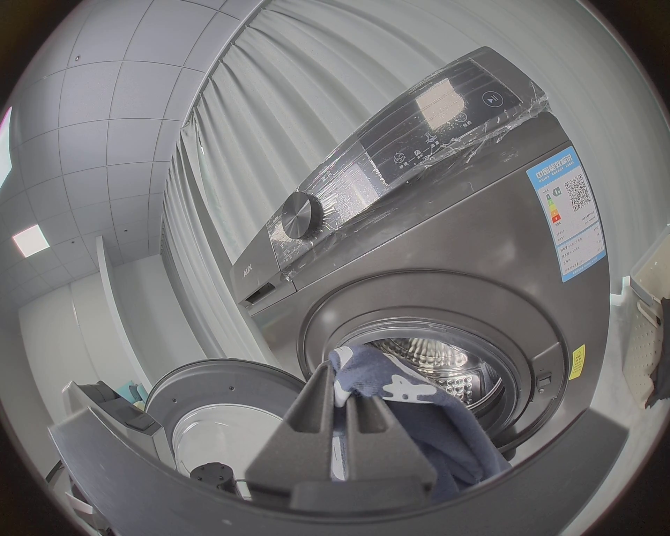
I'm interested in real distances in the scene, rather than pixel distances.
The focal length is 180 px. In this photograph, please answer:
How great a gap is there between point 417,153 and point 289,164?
2.946ft

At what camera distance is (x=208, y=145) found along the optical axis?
46.72 inches

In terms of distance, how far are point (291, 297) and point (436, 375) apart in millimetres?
518

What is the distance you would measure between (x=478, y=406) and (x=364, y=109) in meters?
1.062

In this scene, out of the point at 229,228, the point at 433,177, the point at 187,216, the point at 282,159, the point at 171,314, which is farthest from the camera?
the point at 171,314

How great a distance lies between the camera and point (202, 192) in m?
1.237

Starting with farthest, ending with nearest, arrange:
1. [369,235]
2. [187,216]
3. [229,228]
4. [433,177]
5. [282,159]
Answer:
[187,216], [229,228], [282,159], [369,235], [433,177]

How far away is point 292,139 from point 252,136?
377mm

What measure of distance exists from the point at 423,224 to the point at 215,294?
169.9 cm

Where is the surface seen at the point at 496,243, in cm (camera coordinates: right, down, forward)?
(14.5, -2.2, 13.0)

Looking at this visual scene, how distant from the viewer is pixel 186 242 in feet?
5.158

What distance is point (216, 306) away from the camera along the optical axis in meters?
1.469

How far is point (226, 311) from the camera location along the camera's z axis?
4.437ft

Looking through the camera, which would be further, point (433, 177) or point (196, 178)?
point (196, 178)

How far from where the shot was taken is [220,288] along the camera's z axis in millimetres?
1284

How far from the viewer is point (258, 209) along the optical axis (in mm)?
1041

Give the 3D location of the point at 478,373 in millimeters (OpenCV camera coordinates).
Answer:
(442, 328, 419)

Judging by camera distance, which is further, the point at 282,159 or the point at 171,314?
the point at 171,314

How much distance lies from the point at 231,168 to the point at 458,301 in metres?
1.471

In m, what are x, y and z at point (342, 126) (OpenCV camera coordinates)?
(0.031, -0.622, 0.676)

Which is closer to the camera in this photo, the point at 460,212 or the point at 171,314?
the point at 460,212

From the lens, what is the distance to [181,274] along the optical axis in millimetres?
2057

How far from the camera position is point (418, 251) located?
0.171m
